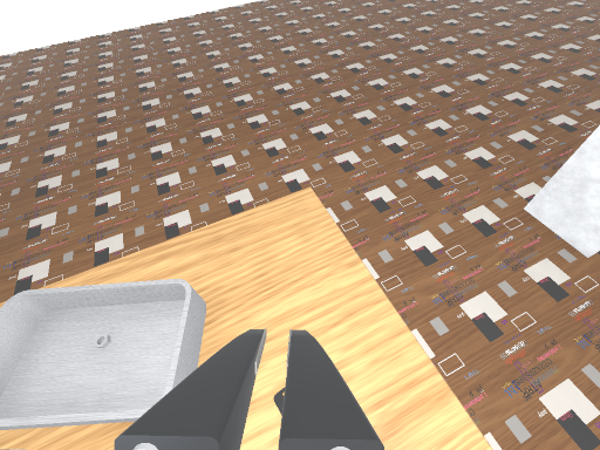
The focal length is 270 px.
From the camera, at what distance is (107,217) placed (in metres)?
1.469

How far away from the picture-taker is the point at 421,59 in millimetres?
2355

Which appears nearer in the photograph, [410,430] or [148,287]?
[410,430]

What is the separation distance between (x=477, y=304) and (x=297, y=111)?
162.3cm

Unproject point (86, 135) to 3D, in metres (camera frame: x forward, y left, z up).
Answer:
(1.971, 1.553, 0.651)

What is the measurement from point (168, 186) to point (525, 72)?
2.751m

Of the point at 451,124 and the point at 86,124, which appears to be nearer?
the point at 451,124

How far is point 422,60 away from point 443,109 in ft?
2.557

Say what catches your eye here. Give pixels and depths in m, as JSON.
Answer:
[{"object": "bin", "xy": [88, 374], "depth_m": 0.355}, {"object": "nut", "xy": [100, 340], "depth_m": 0.377}]

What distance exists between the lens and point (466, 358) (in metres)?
0.952

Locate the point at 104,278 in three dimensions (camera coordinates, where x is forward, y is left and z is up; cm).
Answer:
(44.4, 31.9, -8.7)

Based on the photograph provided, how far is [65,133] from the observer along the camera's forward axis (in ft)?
6.589

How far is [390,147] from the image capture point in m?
1.670

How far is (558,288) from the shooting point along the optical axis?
1.078m

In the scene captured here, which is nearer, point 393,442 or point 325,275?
point 393,442

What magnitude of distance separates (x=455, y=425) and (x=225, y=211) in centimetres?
130.5

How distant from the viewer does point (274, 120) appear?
1931 mm

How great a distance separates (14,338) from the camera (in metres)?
0.367
